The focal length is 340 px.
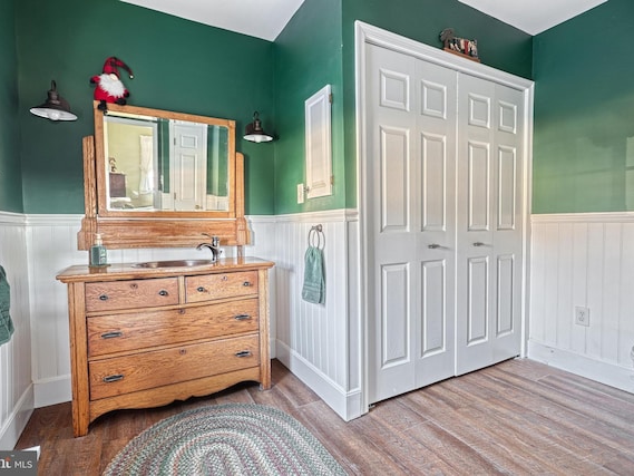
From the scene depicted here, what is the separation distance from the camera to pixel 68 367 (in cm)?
210

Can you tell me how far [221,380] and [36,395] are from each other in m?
1.07

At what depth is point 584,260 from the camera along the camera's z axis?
235 cm

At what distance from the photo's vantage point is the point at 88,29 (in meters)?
2.06

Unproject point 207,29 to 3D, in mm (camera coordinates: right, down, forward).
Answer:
(-767, -1463, 2392)

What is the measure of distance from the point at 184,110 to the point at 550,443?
2.85 m

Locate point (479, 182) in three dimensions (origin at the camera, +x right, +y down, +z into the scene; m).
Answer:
(1.13, -0.39, 2.37)

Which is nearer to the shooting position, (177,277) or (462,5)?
(177,277)

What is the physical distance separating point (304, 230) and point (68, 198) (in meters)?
1.43

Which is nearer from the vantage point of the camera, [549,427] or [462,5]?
[549,427]

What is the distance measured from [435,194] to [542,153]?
1093 millimetres

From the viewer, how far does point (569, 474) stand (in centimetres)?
145

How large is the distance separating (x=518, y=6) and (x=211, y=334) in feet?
9.48

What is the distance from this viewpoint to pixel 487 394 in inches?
84.3

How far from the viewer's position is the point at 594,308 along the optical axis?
2.31m

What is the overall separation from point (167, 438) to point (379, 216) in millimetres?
1597

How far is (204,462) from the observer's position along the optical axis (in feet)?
5.01

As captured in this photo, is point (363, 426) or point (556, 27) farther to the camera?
point (556, 27)

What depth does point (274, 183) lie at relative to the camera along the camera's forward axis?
2689 millimetres

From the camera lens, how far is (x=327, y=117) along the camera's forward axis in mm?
1931

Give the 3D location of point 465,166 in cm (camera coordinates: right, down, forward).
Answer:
(99, -48, 229)
